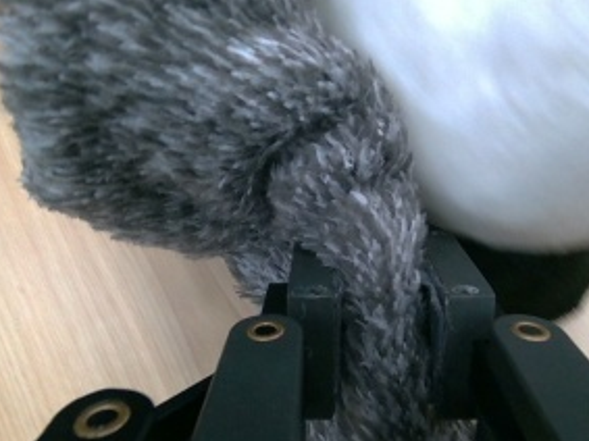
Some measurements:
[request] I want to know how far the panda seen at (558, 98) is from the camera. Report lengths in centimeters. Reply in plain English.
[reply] From the viewpoint of this photo, the panda seen at (558, 98) is 9.0cm away.
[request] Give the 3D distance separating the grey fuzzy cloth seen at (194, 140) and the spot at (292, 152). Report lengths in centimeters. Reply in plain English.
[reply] A string stretched from the grey fuzzy cloth seen at (194, 140) to the spot at (292, 152) would measure 1.8cm.
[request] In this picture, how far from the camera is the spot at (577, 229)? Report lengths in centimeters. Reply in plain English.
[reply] Seen from the camera, the spot at (577, 229) lies at a depth of 10.4cm.
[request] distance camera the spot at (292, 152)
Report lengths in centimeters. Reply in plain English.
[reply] The spot at (292, 152) appears at a camera distance of 8.8cm.
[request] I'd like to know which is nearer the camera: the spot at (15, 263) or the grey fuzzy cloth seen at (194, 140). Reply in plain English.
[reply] Of the spot at (15, 263) and the grey fuzzy cloth seen at (194, 140), the lower depth value goes to the grey fuzzy cloth seen at (194, 140).
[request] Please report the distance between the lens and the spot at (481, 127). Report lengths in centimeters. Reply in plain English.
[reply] The spot at (481, 127) has a depth from the camera of 9.9cm.
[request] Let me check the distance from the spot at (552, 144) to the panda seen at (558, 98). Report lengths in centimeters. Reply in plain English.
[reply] The direct distance between the spot at (552, 144) and the panda seen at (558, 98) works out to 1.0cm.
